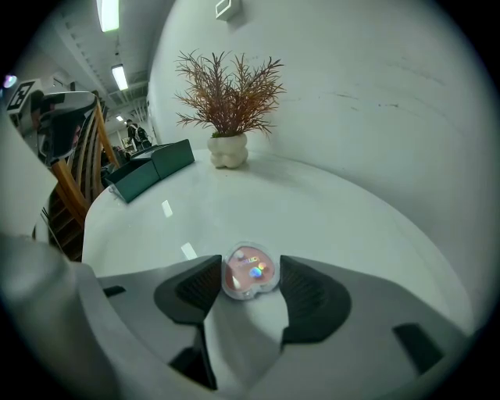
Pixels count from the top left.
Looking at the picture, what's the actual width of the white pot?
Roughly 91 millimeters.

